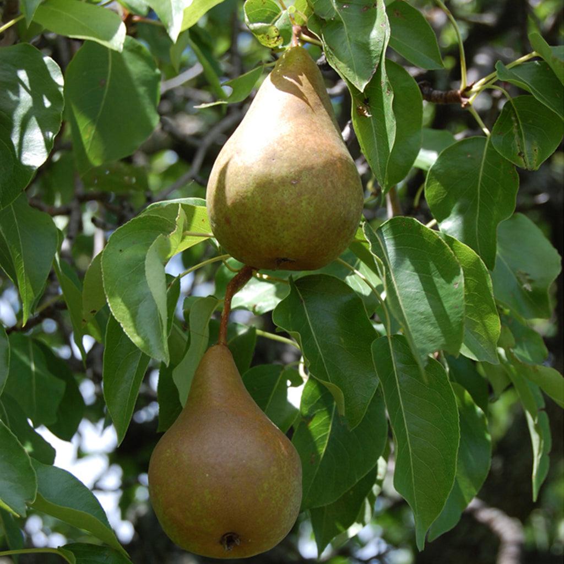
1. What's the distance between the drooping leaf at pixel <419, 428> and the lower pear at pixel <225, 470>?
9.2 centimetres
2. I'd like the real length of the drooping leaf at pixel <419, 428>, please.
9.4 centimetres
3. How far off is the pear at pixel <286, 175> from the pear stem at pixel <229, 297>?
8.2 centimetres
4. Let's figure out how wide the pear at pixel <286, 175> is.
6.5 centimetres
